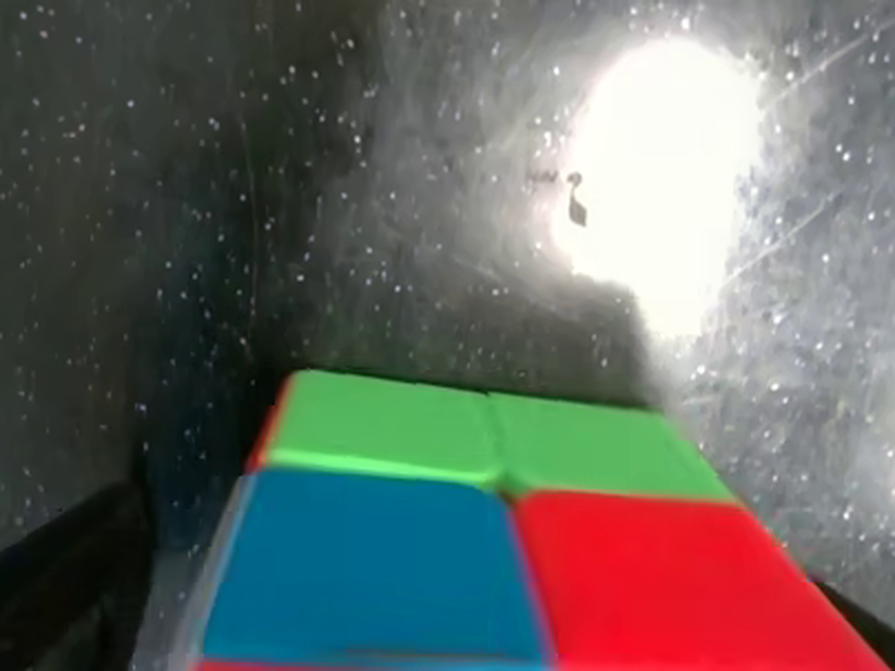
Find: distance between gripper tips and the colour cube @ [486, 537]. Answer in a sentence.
The colour cube @ [486, 537] sits 4cm from the gripper's fingertips.
